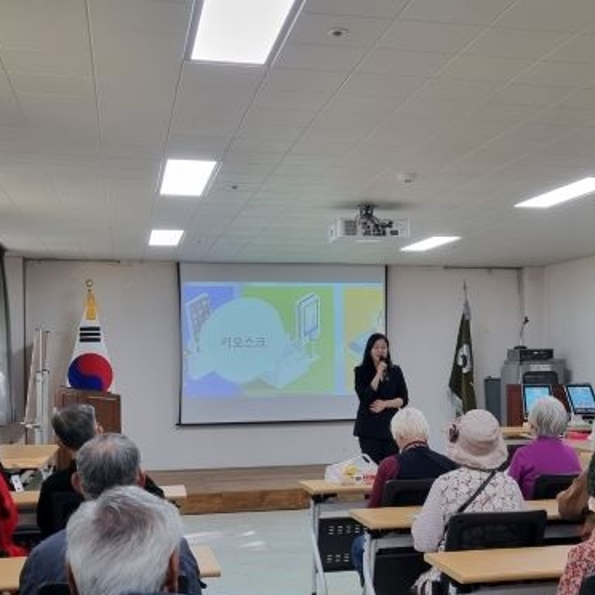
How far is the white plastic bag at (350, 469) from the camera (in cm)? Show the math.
Edges: (325, 469), (377, 469)
Real span ≈ 30.0 cm
Span in the image = 377 − 325 = 52 px
Focal length ≈ 860 px
Distance from the camera = focal length × real span ÷ span in the image = 860 × 30.0 ÷ 52 = 496.2 cm
